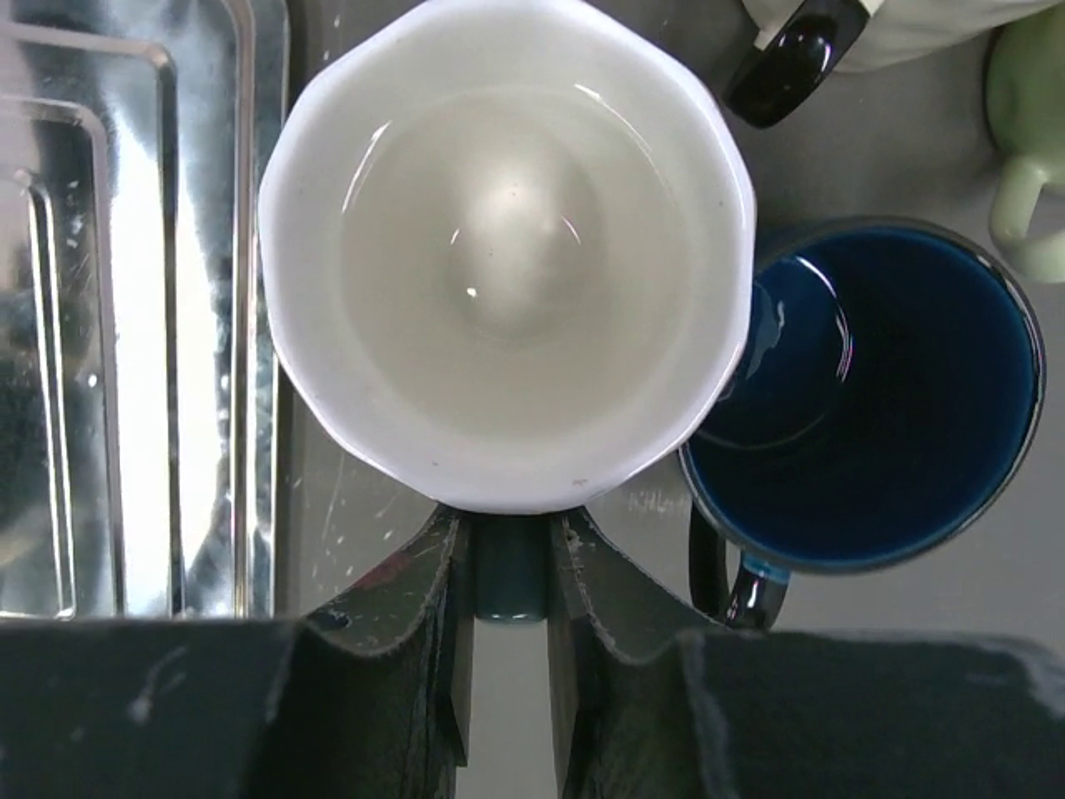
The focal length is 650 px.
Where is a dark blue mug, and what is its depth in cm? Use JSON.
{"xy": [874, 416], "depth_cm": 21.1}
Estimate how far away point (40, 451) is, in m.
0.24
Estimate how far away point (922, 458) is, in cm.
18.3
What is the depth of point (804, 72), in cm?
14.7
